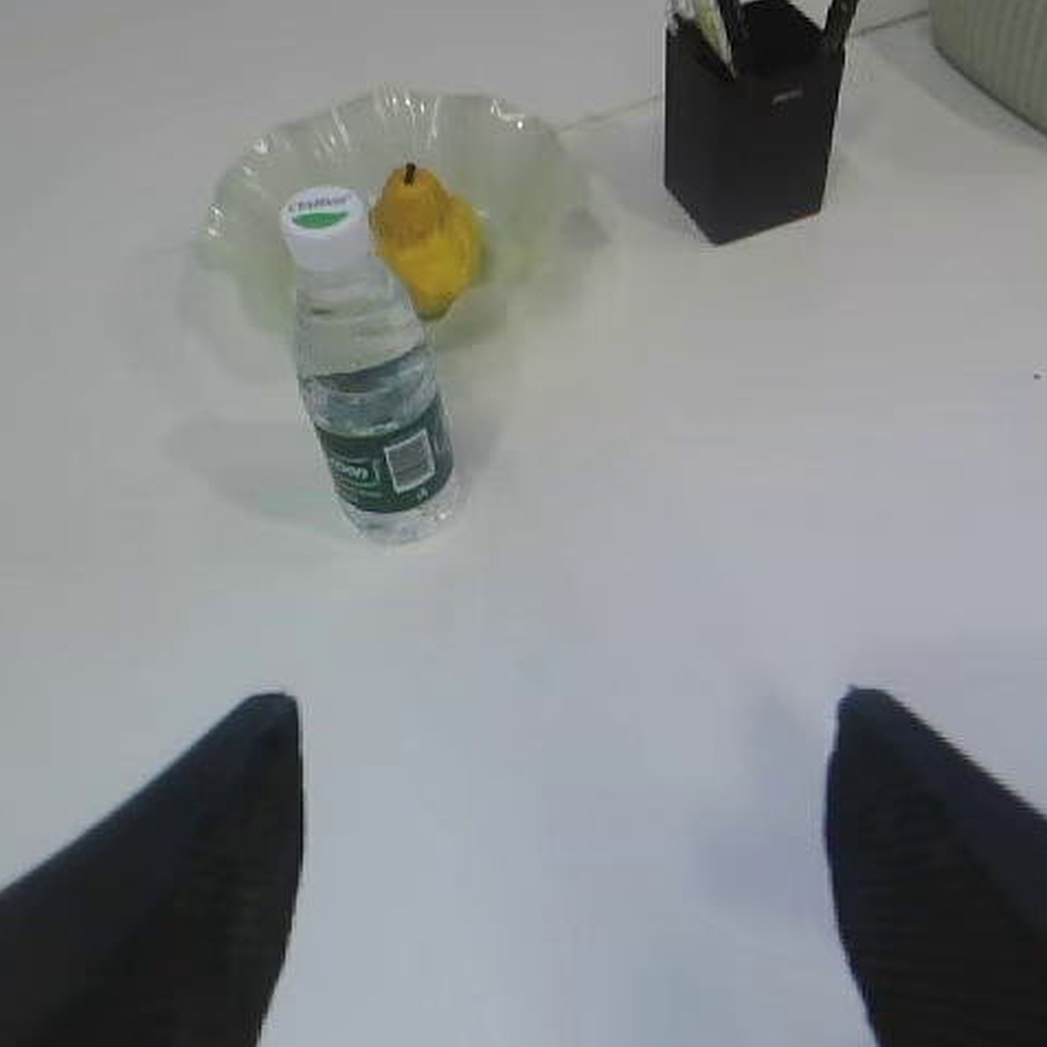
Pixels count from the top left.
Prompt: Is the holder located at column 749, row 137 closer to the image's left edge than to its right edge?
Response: no

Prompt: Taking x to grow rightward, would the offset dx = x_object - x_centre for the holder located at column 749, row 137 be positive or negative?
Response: positive

